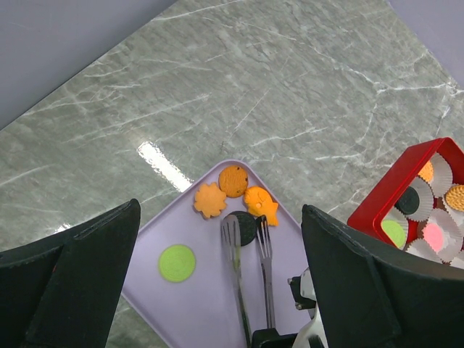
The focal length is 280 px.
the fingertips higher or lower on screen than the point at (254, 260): Higher
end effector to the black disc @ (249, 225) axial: 10.4 cm
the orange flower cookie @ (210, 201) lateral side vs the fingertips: Left
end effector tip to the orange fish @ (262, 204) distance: 23.3 cm
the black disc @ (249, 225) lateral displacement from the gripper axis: 2.8 cm to the right
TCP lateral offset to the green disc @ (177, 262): 6.0 cm to the left
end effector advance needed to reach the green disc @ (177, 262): 5.6 cm
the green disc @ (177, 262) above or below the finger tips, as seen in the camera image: Below
